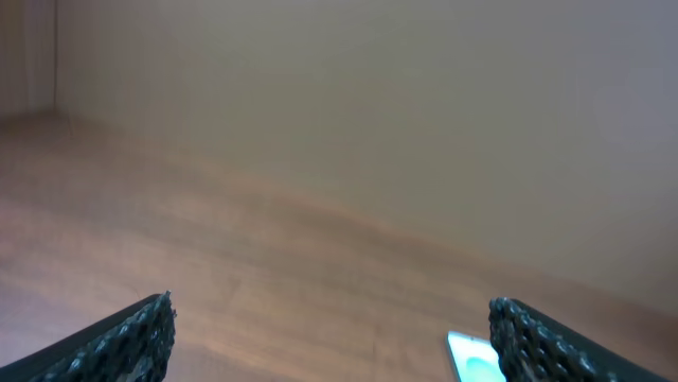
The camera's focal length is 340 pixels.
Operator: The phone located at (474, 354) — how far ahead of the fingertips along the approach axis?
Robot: approx. 8.1 in
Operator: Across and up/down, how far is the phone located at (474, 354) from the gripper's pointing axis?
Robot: right 6.2 in; down 10.9 in
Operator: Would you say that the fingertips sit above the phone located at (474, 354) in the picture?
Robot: yes
